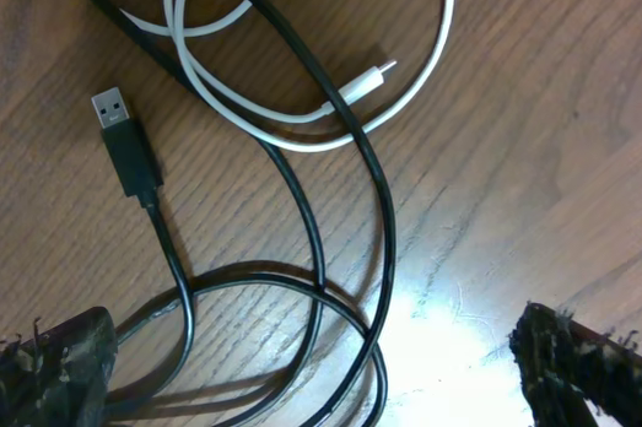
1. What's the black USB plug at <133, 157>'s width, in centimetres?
Approx. 1.5 centimetres
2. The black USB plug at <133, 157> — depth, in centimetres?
Approx. 14.9 centimetres
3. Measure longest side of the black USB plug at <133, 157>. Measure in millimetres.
Approx. 45 millimetres
